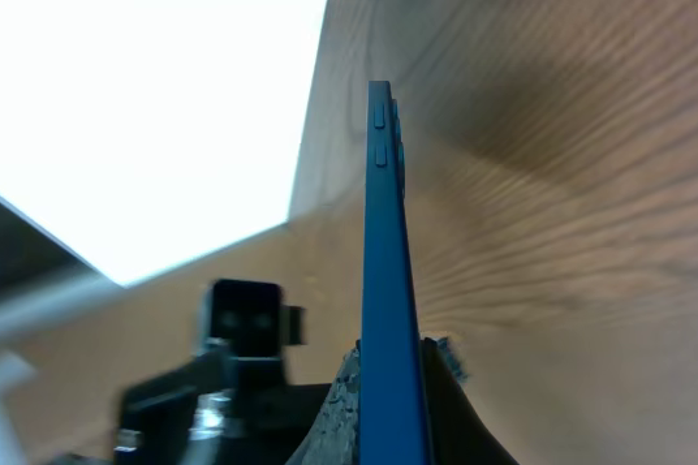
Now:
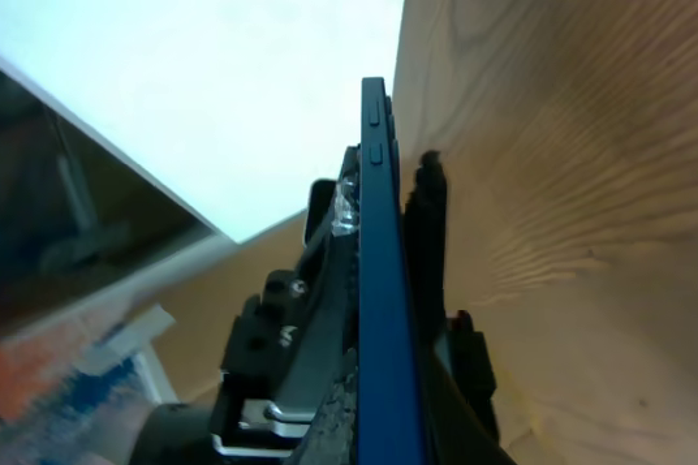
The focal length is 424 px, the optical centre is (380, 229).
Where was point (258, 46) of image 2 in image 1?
[165, 109]
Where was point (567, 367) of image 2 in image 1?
hidden
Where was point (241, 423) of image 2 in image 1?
moved
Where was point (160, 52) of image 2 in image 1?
[59, 106]
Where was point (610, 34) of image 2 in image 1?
[461, 161]
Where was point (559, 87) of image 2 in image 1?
[427, 190]
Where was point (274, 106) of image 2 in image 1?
[176, 160]
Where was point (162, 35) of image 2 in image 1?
[62, 92]
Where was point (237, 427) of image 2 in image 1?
moved
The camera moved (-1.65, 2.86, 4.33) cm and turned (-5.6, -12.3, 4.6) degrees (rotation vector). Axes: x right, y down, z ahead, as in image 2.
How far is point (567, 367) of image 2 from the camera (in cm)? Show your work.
Match in image 1: hidden, so can't triangulate
Estimated depth ≈ 55.6 cm
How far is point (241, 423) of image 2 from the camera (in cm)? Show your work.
Match in image 1: it moved, so can't triangulate
Estimated depth ≈ 13.9 cm
